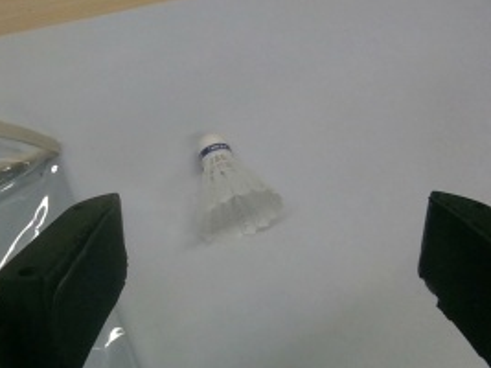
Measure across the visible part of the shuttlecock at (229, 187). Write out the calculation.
Actual size: about 5.4 cm
Opposite edges: (199, 187), (271, 187)
Size in pixels = 271 - 199 = 72 px
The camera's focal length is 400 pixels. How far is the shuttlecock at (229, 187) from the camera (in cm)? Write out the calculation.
Depth = focal length * actual size / size in pixels = 400 * 5.4 / 72 = 30.0 cm
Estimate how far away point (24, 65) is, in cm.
31.3
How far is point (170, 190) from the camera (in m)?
0.306
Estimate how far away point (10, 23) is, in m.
0.348
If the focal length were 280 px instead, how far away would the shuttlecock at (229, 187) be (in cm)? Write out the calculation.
Depth = focal length * actual size / size in pixels = 280 * 5.4 / 72 = 21.0 cm
